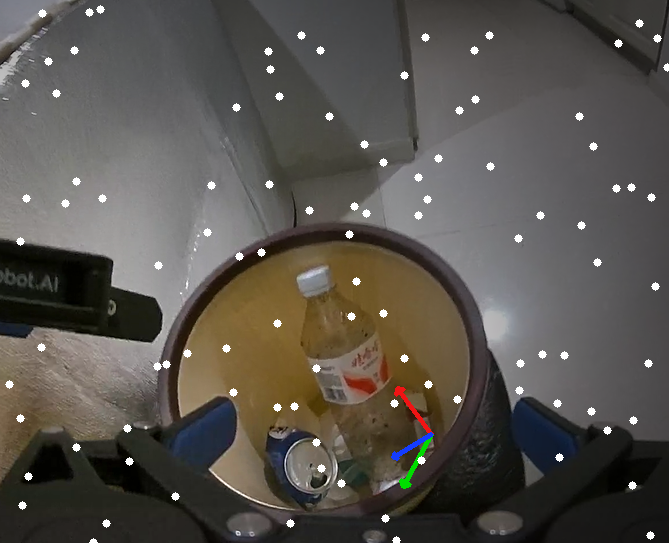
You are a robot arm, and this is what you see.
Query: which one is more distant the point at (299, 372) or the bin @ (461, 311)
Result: I think the point at (299, 372).
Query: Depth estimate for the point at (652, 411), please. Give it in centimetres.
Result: Its depth is about 63.5 cm.
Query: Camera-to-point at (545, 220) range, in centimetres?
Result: The depth is 97.4 cm.
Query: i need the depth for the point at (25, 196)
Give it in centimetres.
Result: That's 28.2 cm.
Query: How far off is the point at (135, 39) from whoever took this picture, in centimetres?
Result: Depth: 46.6 cm.
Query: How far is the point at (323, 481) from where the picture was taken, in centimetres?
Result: The depth is 36.3 cm.
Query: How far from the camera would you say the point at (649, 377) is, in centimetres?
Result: The point at (649, 377) sits about 67.7 cm away.
